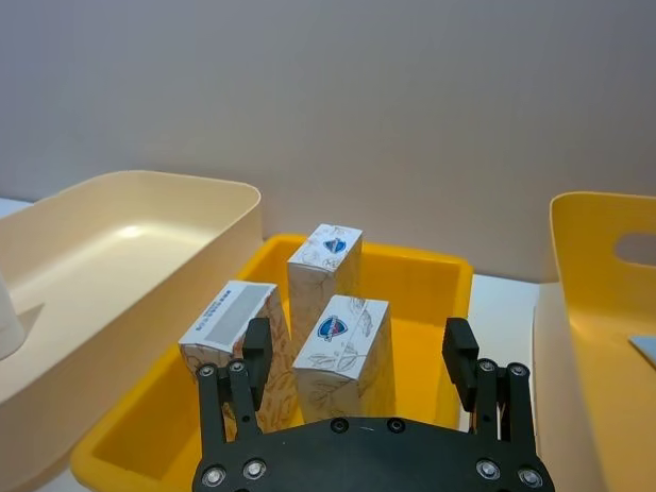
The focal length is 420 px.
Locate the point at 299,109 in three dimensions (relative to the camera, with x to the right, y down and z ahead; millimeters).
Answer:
(-29, -137, 421)

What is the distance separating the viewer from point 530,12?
313 millimetres

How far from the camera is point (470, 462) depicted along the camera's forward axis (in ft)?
0.36

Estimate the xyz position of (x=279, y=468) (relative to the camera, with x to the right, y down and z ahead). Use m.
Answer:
(-0.013, 0.059, 0.109)

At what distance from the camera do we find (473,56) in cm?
34.2

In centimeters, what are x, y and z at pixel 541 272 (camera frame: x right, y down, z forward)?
(21.6, 2.7, 41.6)

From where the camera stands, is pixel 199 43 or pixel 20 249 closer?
pixel 199 43

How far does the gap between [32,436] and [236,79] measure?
13.67 inches

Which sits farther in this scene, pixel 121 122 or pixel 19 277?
pixel 121 122

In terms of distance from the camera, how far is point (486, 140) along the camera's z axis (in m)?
0.37

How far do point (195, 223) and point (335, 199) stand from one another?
19.0cm

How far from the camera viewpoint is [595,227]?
1.096 feet

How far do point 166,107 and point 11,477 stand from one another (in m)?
0.38

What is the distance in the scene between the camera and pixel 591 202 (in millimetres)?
327

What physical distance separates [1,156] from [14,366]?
44.3 centimetres

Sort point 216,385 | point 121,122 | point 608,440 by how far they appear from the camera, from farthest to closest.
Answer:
1. point 121,122
2. point 608,440
3. point 216,385

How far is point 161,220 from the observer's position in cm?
55.1

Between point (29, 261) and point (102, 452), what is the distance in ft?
1.12

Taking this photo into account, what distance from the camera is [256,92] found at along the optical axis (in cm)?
42.9

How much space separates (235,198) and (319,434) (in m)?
0.40

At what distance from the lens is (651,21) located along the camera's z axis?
29.2 centimetres

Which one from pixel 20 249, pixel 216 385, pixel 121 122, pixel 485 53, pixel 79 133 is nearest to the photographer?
pixel 216 385

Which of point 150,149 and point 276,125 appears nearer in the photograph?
point 276,125
